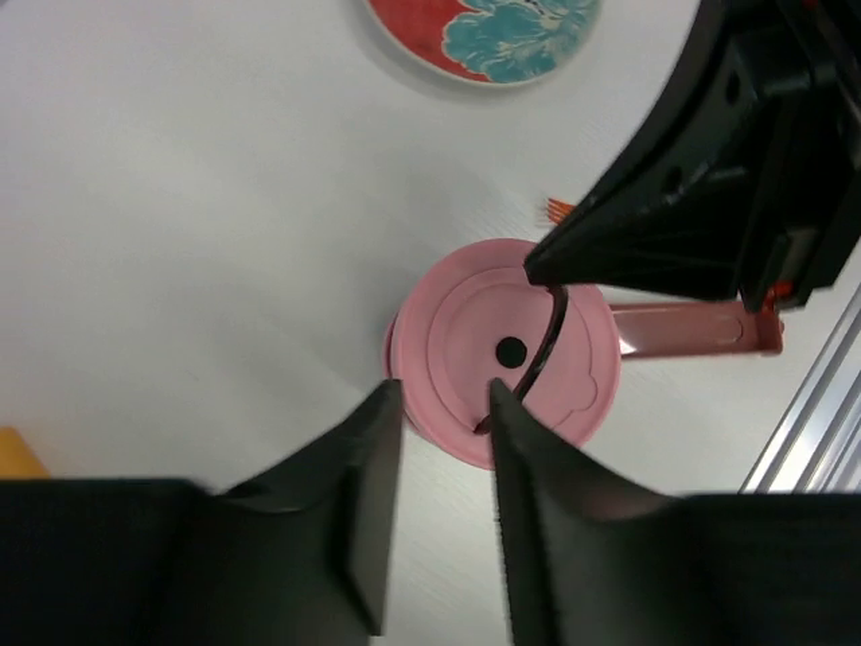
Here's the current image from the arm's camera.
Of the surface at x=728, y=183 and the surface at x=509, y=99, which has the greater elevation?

The surface at x=728, y=183.

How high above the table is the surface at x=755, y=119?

302 mm.

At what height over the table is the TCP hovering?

263 mm.

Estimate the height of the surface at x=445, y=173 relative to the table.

0 mm.

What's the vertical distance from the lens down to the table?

411 mm.

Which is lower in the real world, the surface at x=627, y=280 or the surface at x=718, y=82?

The surface at x=627, y=280.

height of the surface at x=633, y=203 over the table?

252 mm.

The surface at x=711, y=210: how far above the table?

259 mm.

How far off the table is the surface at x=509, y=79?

19 mm.

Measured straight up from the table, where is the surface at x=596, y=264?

221 mm.

